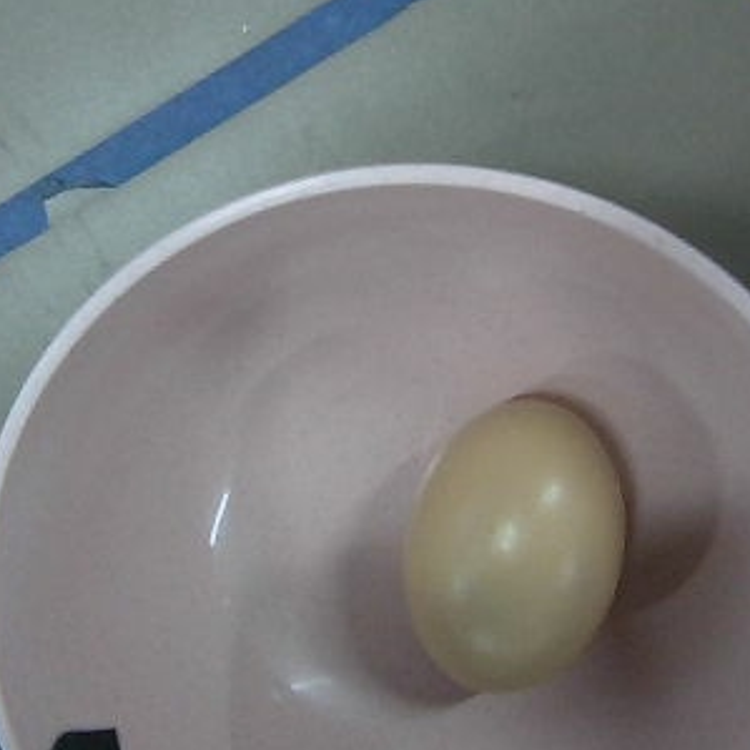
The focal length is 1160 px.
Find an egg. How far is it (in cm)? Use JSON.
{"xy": [517, 533], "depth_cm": 21.8}
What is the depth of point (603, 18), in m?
0.24
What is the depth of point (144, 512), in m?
0.23
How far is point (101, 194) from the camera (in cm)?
25.2
